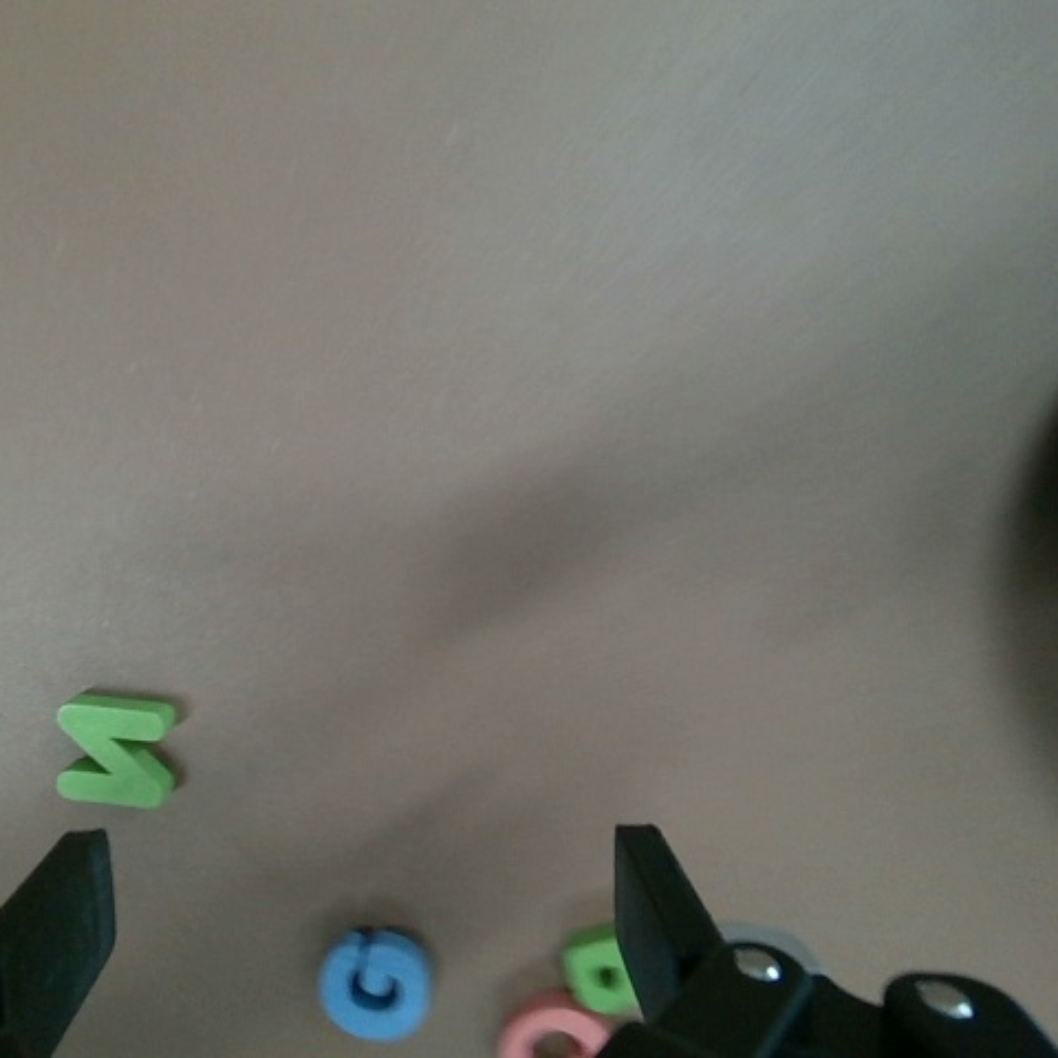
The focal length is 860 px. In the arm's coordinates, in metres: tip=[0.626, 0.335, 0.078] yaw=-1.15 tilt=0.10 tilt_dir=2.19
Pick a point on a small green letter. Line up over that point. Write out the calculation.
Small green letter: pixel (117, 772)
Spot straight below the gripper: (407, 704)
Error right in the image ≈ -0.083 m
Error up in the image ≈ -0.020 m
Image right, in the arm's axes = (cos(yaw), sin(yaw)) = (cos(-1.15), sin(-1.15)) = (0.408, -0.913)
Image up, in the arm's axes = (-sin(yaw), cos(yaw)) = (0.913, 0.408)
Move = error right × image right + error up × image up = -0.083 × (0.408, -0.913) + (-0.020) × (0.913, 0.408) = (-0.052, 0.068) m
Goal = tip + move = (0.626, 0.335) + (-0.052, 0.068) = (0.574, 0.403) m
Length of the move = √((-0.052)² + 0.068²) = 0.086 m
Lined up before moving (within 0.02 m)? 0.086 ≥ 0.02, so no
